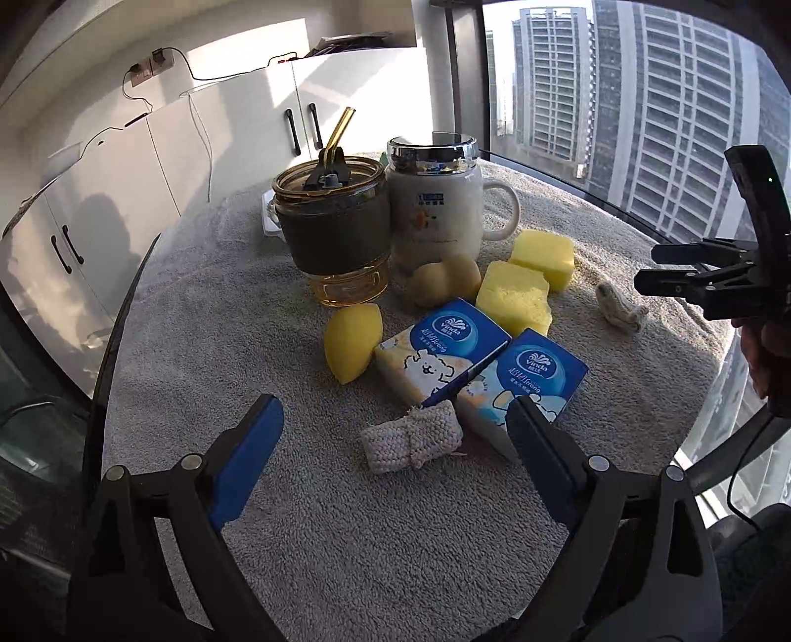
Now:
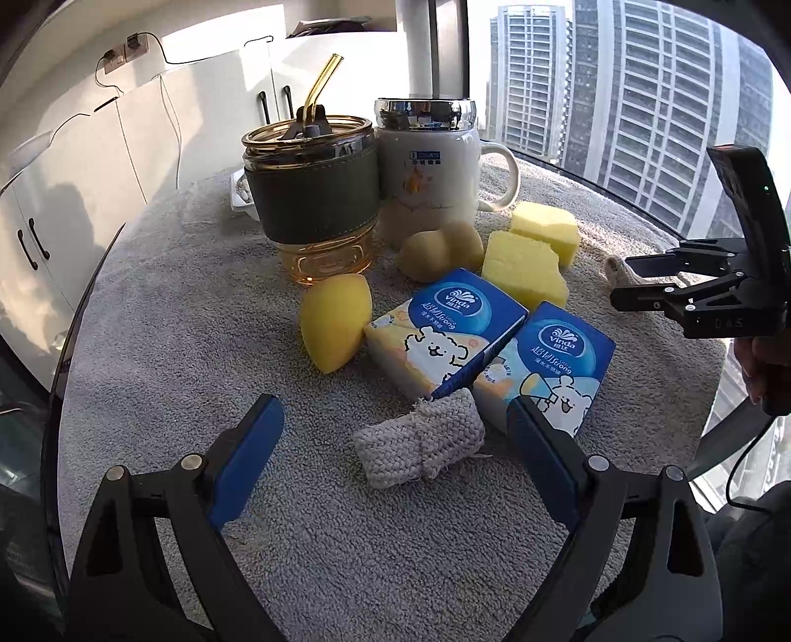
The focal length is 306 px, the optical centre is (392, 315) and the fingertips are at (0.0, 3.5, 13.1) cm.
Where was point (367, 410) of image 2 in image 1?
[374, 413]
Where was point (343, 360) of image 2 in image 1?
[356, 373]
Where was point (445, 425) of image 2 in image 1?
[429, 428]
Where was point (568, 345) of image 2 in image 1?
[541, 368]
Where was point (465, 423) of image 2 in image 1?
[444, 427]
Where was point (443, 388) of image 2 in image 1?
[431, 399]
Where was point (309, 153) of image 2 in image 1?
[329, 203]
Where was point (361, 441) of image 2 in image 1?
[365, 436]
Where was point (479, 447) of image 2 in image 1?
[456, 446]
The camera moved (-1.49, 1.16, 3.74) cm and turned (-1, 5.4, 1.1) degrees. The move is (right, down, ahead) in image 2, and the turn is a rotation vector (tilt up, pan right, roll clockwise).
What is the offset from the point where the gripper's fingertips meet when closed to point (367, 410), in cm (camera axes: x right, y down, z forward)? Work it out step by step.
Match in image 1: (374, 413)
Lens distortion: small
Without the rotation = (374, 413) rotated by (1, -5.4, -1.1) degrees = (347, 409)
Shift in x = 347 − 367 = -20 px
Pixels from centre = 347 − 392 = -45 px
Depth = (focal length × move right − pixels from centre × move ahead) ÷ shift = (306 × (-1.49) − (-45) × 3.74) ÷ (-20) = (-455.94 − (-168.3)) ÷ (-20) = -287.64 ÷ (-20) = 14.4 cm
Right of the camera ≈ -1.3 cm
Down from the camera ≈ 4.6 cm
Offset = (right, down, depth) − fingertips = (-1.3, 4.6, 14.4) − (0.0, 3.5, 13.1) = (-1.3, 1.1, 1.3) cm
Is that point where the fingertips would close? maybe
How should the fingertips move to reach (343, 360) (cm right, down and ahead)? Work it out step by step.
Match in image 1: (356, 373)
Lens distortion: small
Without the rotation = (356, 373) rotated by (1, -5.4, -1.1) degrees = (328, 369)
Shift in x = 328 − 343 = -15 px
Pixels from centre = 328 − 392 = -64 px
Depth = (focal length × move right − pixels from centre × move ahead) ÷ shift = (306 × (-1.49) − (-64) × 3.74) ÷ (-15) = (-455.94 − (-239.36)) ÷ (-15) = -216.58 ÷ (-15) = 14.4 cm
Right of the camera = (x − centre x) × depth ÷ focal length = (343 − 392) × 14.4 ÷ 306 = -2.3 cm
Down from the camera = (y − centre y) × depth ÷ focal length = (360 − 315) × 14.4 ÷ 306 = 2.1 cm
Offset = (right, down, depth) − fingertips = (-2.3, 2.1, 14.4) − (0.0, 3.5, 13.1) = (-2.3, -1.4, 1.3) cm
Is that point where the fingertips would close? no
